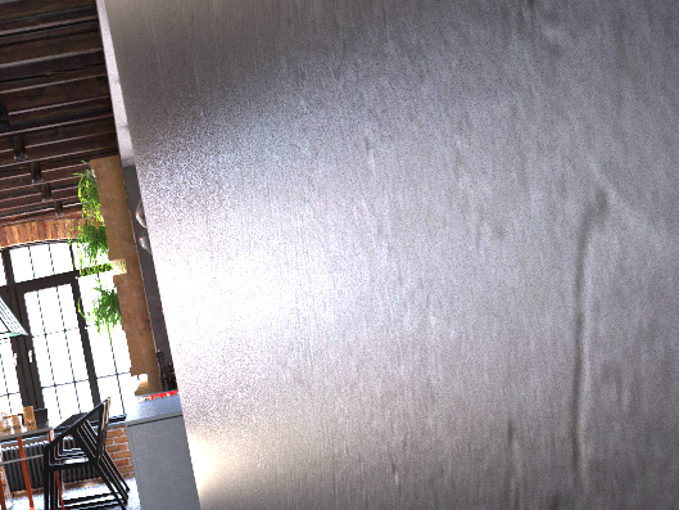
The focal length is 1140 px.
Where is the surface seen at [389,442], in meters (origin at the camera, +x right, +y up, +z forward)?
(0.01, -0.04, 0.25)

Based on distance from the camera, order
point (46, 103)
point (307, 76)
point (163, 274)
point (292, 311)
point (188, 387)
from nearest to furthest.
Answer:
point (307, 76), point (292, 311), point (188, 387), point (163, 274), point (46, 103)

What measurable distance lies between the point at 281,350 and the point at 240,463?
0.40 m

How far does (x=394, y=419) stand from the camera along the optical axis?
9.5 inches

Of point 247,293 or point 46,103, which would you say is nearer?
point 247,293

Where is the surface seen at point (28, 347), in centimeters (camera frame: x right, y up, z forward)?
(-308, -91, 1104)

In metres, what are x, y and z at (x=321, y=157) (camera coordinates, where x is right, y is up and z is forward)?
(0.00, 0.02, 0.27)

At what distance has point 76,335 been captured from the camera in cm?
4716

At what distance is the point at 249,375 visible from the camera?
1.93 ft

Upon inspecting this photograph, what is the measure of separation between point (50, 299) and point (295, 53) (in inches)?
1903

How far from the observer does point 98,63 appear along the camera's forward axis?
19.6 ft

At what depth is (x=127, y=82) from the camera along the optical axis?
2.00m

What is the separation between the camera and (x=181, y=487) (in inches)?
190

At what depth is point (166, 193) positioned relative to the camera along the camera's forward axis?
48.1 inches

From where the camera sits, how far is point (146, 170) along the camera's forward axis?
1.82 m

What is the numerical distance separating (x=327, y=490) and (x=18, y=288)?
36.6 feet

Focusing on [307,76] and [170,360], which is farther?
[170,360]

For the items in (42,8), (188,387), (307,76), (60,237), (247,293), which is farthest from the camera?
(60,237)

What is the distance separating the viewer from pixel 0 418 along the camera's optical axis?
857 cm

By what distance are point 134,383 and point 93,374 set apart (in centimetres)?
3731

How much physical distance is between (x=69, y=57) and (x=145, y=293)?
2.35 m

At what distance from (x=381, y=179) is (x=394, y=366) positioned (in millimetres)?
41

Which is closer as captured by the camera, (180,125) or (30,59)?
(180,125)
